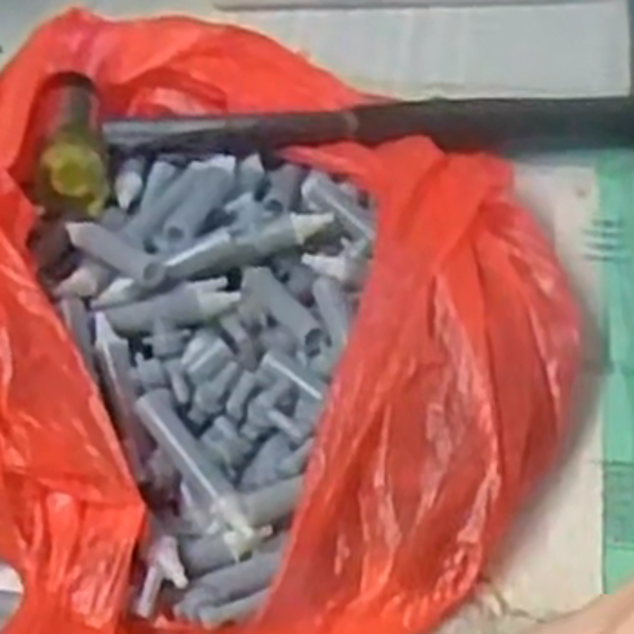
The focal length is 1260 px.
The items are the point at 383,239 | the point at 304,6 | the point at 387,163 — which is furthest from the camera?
the point at 304,6

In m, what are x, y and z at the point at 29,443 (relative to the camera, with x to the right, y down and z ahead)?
(-0.074, 0.032, 0.319)

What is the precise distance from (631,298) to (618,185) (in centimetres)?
5.3

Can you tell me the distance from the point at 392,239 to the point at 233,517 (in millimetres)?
94

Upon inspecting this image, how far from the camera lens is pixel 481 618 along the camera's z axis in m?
0.329

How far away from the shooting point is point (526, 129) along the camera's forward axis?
442 millimetres

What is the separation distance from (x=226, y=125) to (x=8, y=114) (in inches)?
2.83

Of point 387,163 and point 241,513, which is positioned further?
point 387,163

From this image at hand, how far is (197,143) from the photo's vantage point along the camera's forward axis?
0.432 m

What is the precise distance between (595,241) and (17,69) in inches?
7.99

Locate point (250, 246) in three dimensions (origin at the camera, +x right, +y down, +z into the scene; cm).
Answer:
(-2.1, -2.2, 39.8)

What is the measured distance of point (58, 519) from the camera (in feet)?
1.037

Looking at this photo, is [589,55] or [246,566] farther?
[589,55]

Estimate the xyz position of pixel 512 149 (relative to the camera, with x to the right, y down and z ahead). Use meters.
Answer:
(0.067, -0.058, 0.445)

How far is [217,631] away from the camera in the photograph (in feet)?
1.032

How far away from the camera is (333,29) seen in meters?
0.529

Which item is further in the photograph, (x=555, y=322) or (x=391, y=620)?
(x=555, y=322)

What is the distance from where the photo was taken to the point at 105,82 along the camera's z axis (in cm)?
45.7

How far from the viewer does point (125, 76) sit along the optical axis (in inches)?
18.04

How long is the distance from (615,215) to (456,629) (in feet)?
0.557

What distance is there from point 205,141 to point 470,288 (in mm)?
117

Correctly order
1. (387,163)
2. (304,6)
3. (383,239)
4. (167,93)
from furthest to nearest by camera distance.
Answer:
(304,6)
(167,93)
(387,163)
(383,239)

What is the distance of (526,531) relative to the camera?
347mm
